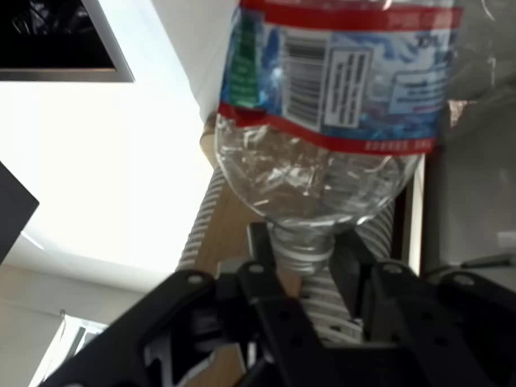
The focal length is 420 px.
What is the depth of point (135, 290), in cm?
113.9
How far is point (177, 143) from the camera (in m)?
0.543
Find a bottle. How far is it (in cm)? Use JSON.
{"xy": [338, 63], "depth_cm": 10.9}
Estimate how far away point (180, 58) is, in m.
0.421
